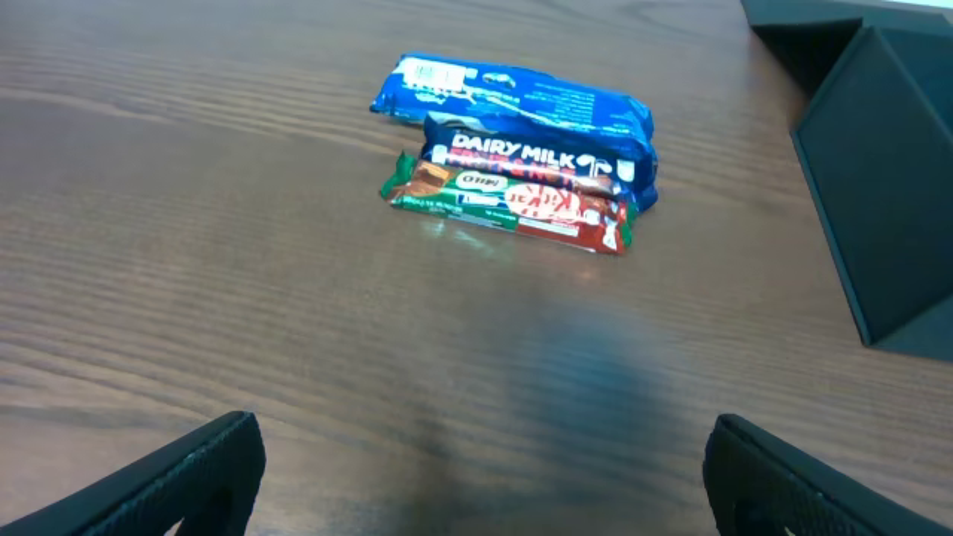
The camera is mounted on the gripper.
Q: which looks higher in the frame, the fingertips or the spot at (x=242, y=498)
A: The fingertips
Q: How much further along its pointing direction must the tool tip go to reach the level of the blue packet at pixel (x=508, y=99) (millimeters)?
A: ~234 millimeters
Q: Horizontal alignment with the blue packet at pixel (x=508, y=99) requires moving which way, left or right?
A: Right
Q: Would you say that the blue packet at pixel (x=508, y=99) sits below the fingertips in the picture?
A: No
